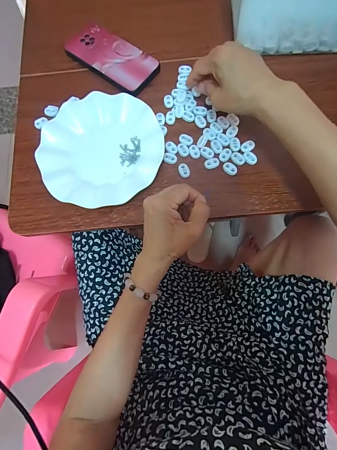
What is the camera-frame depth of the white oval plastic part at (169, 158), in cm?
36.0
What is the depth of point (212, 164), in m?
0.353
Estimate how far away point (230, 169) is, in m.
0.352
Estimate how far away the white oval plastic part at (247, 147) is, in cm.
35.7
